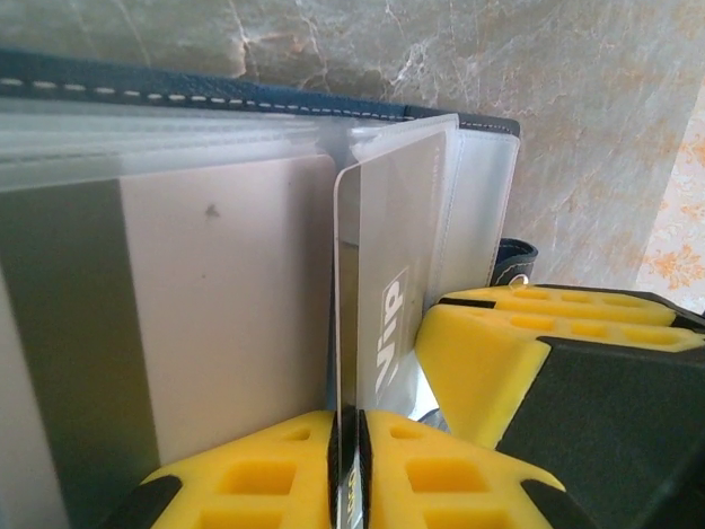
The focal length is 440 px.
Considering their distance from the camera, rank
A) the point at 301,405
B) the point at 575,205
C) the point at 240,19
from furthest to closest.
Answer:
the point at 575,205
the point at 301,405
the point at 240,19

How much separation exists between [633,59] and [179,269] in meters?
0.273

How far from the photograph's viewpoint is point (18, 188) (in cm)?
4.6

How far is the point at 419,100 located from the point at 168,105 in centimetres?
6.5

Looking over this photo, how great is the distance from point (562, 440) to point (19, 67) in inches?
4.35

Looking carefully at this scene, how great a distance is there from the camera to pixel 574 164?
21.6cm

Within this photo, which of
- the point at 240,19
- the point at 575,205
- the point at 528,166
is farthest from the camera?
the point at 575,205

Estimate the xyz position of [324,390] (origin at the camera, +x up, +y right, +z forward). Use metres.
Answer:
(-0.026, -0.006, 0.091)

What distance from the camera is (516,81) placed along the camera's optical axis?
0.471ft

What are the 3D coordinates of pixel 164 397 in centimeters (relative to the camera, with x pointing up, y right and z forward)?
(-1.9, -2.8, 6.4)

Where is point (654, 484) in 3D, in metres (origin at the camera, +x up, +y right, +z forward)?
(-0.043, 0.059, 0.087)

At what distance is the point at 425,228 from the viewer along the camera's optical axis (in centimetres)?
11.0

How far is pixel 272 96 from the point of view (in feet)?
0.242

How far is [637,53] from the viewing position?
24.2cm

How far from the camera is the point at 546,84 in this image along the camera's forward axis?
0.162 m

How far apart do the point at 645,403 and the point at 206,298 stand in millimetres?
84

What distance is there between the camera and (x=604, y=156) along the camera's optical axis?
254mm

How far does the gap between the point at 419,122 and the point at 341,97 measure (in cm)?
2.1

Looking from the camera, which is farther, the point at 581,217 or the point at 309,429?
the point at 581,217

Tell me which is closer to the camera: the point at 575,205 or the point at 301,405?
the point at 301,405

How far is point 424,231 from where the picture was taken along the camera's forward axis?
11.0cm

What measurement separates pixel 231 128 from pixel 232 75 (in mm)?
11
